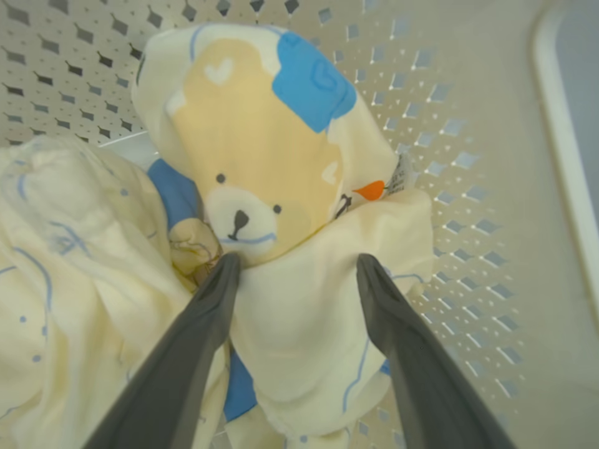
I'd like the distance from the camera to the surface at (125, 314). Measure in cm. Digits only.
Answer: 12.8
quick q: the surface at (448, 430) under 9cm from the cam? Reply YES or NO.
Answer: YES
How far does the camera sit from the surface at (434, 353) (cm)? Digits only.
Answer: 6.6
Is the gap between the camera and the surface at (121, 362) smaller than 6cm? Reply YES or NO.
Answer: NO
